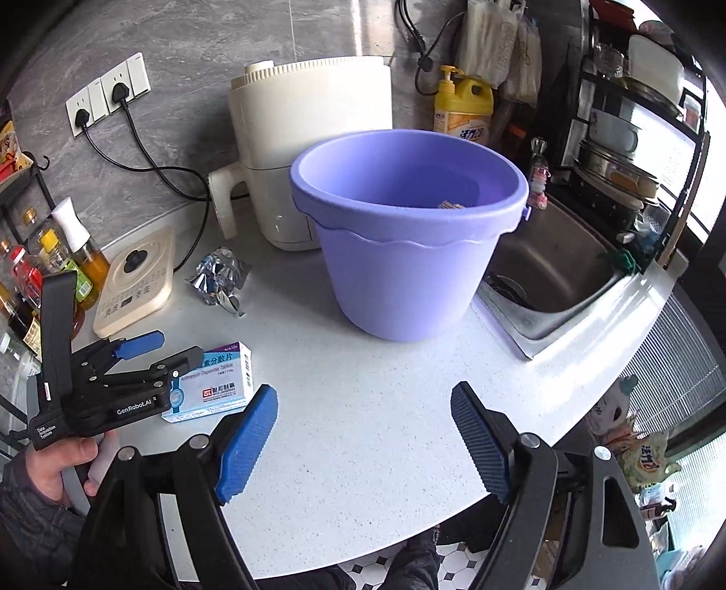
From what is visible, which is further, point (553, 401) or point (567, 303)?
point (567, 303)

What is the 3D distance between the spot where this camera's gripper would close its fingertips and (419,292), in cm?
9.7

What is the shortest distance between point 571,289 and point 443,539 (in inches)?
21.57

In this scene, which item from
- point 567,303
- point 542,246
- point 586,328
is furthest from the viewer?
point 542,246

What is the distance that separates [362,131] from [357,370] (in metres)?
0.248

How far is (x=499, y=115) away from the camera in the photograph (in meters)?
0.487

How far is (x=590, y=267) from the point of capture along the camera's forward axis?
15.83 inches

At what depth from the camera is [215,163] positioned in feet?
1.334

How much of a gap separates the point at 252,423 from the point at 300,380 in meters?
0.181

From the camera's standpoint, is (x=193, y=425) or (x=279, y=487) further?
(x=193, y=425)

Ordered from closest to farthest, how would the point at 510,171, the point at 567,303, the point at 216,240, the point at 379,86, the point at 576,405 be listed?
1. the point at 510,171
2. the point at 576,405
3. the point at 379,86
4. the point at 216,240
5. the point at 567,303

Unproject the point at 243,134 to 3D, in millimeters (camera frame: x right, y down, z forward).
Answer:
(-135, -201, 248)

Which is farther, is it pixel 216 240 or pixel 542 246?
pixel 542 246

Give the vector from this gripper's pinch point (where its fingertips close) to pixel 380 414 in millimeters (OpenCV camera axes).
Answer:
(14, 55, 105)

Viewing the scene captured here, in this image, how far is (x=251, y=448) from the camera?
79mm

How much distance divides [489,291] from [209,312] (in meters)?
0.350

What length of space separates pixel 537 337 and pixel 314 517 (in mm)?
285

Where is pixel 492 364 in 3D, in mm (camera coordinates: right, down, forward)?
(130, 54, 257)

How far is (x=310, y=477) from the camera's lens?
20.0 cm

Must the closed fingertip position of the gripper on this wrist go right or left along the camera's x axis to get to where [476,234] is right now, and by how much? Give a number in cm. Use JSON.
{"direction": "right", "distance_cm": 6.4}

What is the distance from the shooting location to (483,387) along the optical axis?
0.796 feet

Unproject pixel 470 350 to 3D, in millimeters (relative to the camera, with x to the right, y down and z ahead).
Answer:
(110, 40, 269)

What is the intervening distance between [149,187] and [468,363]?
58.9 cm

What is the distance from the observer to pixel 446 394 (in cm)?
24.2

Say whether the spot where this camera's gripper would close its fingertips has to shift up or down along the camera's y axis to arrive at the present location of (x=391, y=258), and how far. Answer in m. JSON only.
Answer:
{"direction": "up", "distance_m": 0.069}

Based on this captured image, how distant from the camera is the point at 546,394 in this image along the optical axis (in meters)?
0.229

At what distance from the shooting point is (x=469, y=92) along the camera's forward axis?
0.403 meters
